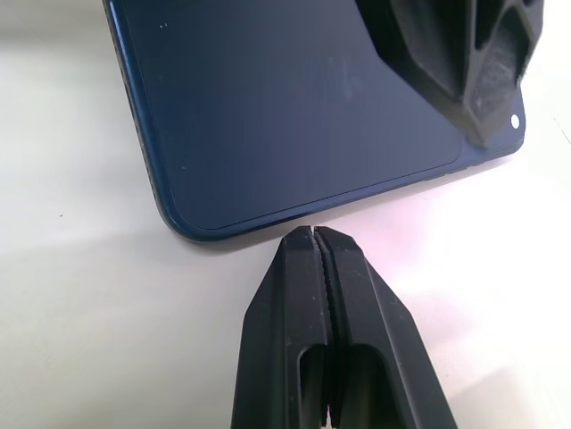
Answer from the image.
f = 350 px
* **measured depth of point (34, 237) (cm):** 8.8
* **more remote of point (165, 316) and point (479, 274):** point (479, 274)
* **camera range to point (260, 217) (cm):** 9.6
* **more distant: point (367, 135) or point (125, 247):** point (367, 135)
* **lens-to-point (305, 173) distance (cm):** 10.5
